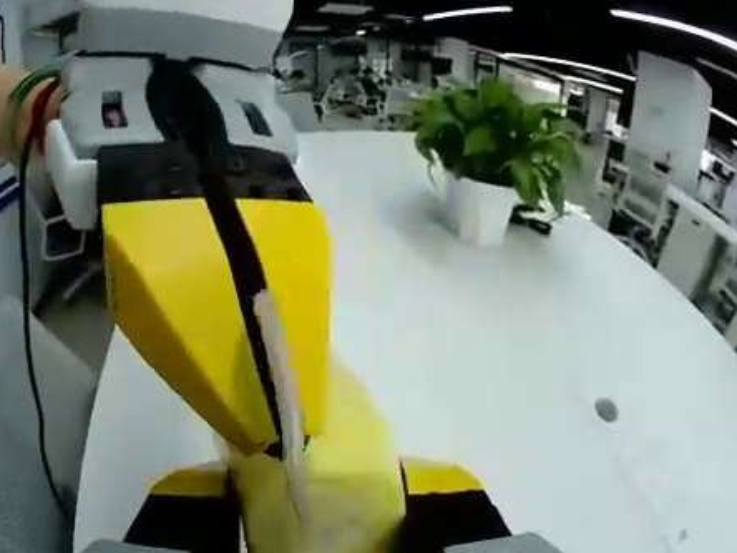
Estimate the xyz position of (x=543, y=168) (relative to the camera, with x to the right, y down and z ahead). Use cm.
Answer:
(32.5, -20.1, 56.7)

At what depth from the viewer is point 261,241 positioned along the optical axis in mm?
65

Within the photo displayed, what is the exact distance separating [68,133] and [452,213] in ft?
2.29

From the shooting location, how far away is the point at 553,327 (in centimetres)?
48.2

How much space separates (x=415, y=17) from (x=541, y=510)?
6436mm

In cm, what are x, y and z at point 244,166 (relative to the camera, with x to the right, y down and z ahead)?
(-2.9, -2.7, 7.8)

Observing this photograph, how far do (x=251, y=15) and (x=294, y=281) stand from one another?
0.10 metres

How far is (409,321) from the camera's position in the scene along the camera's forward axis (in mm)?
471

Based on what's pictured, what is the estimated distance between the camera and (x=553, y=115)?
53.7 centimetres

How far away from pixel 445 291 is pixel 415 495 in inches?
18.54

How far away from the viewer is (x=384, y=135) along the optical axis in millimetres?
1683

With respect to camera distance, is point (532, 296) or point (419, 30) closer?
point (532, 296)

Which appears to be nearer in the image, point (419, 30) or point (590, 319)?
point (590, 319)

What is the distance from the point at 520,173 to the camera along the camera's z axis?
21.38 inches

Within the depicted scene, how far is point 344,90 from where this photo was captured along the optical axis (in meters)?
5.41

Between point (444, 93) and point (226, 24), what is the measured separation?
608mm

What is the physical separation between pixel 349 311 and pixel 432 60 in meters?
5.91

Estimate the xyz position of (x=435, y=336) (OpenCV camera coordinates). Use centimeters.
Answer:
(8.9, 7.6, 44.8)

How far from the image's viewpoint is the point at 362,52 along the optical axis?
5178mm

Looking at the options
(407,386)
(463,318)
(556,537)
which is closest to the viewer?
(556,537)

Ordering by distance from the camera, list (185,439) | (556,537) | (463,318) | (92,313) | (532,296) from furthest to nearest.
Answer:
(92,313) > (532,296) > (463,318) > (185,439) > (556,537)

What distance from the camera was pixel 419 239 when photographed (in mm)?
679

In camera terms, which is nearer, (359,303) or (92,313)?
(359,303)
